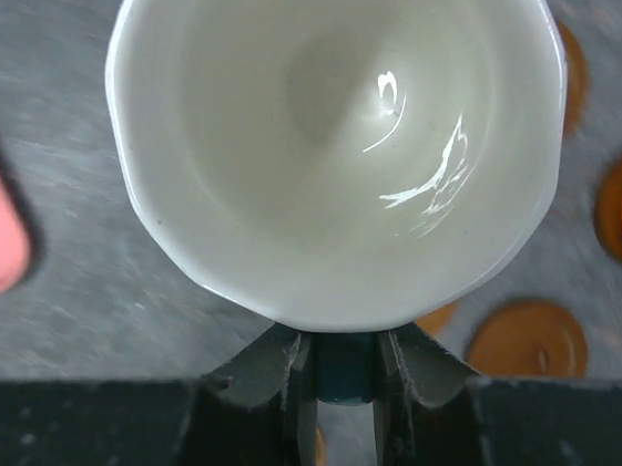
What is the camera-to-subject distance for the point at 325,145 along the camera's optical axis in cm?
12.6

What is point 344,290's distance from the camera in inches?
3.85

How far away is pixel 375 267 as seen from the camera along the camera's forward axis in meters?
0.100

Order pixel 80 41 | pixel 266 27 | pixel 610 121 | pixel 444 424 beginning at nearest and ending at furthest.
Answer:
pixel 444 424 < pixel 266 27 < pixel 80 41 < pixel 610 121

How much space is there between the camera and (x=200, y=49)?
9.3cm

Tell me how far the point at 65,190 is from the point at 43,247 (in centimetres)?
4.3

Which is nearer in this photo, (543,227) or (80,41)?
(80,41)

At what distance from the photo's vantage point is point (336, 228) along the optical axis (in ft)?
0.358

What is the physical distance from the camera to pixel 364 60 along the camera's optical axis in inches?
4.75

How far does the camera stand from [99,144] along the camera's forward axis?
34.4 cm

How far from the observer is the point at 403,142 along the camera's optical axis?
0.120 m

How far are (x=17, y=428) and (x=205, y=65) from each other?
0.077 metres

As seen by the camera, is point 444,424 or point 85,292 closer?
point 444,424

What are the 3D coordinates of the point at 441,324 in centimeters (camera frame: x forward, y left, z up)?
(37.6, -10.5, -7.4)

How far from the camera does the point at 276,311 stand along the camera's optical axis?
0.096 metres

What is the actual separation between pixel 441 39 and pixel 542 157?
3.7 cm

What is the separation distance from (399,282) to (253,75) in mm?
57

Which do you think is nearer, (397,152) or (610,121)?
(397,152)

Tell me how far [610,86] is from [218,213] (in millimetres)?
396

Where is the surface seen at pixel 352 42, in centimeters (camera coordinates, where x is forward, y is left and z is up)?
(11.9, -1.0, 4.7)

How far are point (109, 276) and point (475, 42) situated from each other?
1.060 ft

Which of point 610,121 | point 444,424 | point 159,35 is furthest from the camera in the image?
point 610,121

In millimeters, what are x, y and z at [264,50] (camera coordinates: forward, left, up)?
(110, 10, 41)
